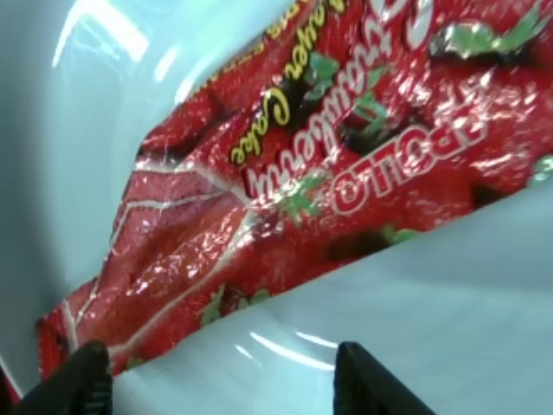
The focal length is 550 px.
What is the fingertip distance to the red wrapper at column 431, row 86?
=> 62 millimetres
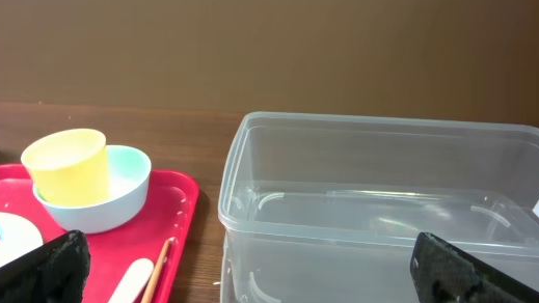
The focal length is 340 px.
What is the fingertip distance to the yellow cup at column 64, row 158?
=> 306 millimetres
